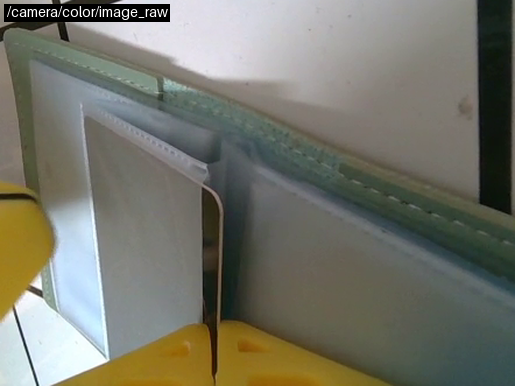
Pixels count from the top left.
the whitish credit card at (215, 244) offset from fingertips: left by 0.0 cm, up by 2.3 cm, forward by 0.4 cm
